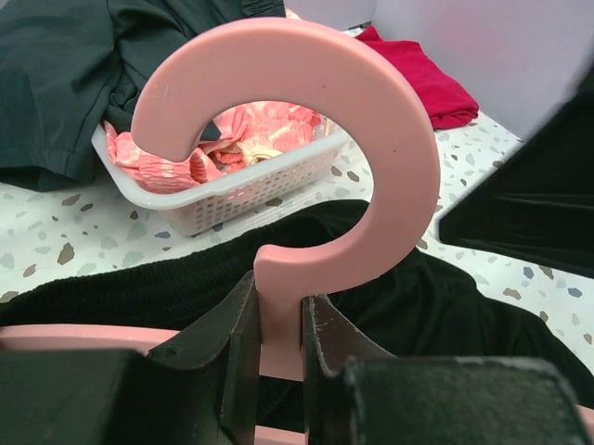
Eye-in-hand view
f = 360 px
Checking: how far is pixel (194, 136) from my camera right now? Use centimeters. approximately 9.1 centimeters
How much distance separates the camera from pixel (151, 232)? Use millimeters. approximately 379 millimeters
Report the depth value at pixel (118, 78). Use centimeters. approximately 36.5 centimeters
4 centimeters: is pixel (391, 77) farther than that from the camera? yes
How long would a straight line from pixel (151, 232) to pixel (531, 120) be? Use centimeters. approximately 60.1 centimeters
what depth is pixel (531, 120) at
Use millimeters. approximately 588 millimeters
